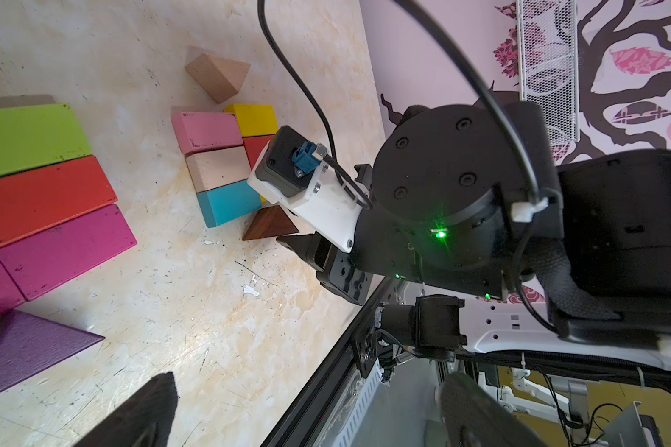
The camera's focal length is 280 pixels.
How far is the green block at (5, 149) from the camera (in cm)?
13.6
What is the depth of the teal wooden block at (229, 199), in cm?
23.9
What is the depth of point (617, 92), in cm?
50.3
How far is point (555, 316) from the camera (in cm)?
15.8
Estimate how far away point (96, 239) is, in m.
0.172
